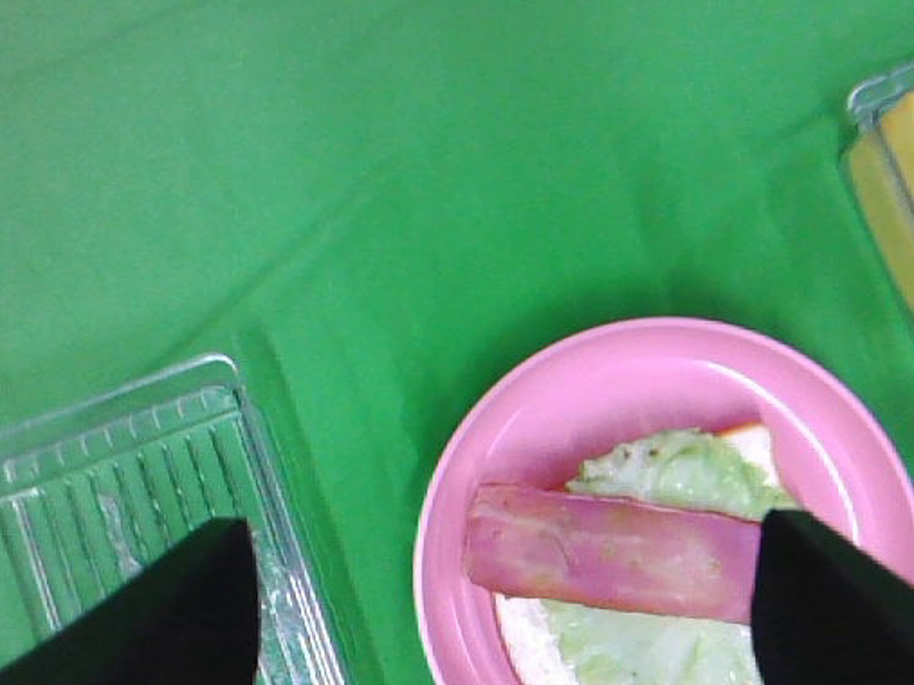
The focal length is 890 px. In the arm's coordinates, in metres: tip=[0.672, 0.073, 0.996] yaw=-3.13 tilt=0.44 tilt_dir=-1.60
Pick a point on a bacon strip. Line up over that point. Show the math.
Bacon strip: at (613, 550)
Where the gripper would land: (478, 464)
Error right in the picture ≈ 0.056 m
Error up in the picture ≈ -0.034 m
Picture right, in the arm's axes = (cos(yaw), sin(yaw)) = (cos(-3.13), sin(-3.13)) = (-1.000, -0.012)
Picture up, in the arm's axes = (-sin(yaw), cos(yaw)) = (0.012, -1.000)
Move = error right × picture right + error up × picture up = 0.056 × (-1.000, -0.012) + (-0.034) × (0.012, -1.000) = (-0.056, 0.033) m
Goal = tip + move = (0.672, 0.073) + (-0.056, 0.033) = (0.616, 0.106) m
Distance to move = √((-0.056)² + 0.033²) = 0.065 m
Lined up to begin with (within 0.02 m)? 0.065 ≥ 0.02, so no
